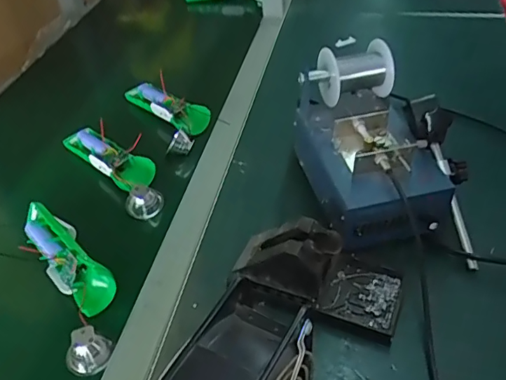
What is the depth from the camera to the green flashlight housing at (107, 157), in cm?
62.6
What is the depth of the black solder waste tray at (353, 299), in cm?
47.7
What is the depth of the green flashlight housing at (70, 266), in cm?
51.0
